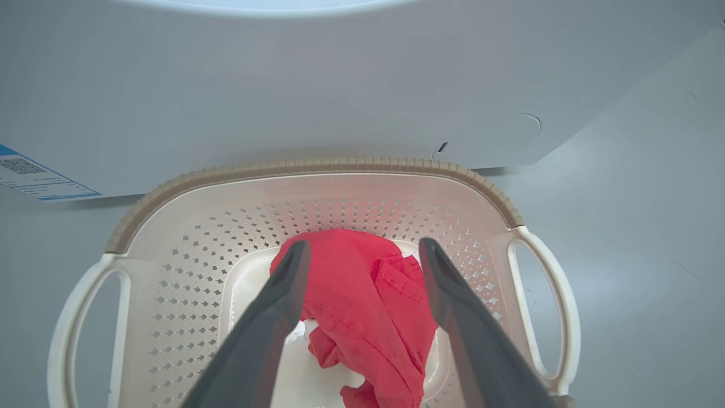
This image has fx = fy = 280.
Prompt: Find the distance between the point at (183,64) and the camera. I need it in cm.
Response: 14.4

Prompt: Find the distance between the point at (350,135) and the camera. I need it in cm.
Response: 23.5

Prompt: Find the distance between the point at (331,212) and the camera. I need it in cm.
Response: 23.7

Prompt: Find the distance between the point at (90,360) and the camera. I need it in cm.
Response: 24.8

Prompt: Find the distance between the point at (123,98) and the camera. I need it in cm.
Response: 15.7

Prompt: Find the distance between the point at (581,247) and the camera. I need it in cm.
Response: 34.0

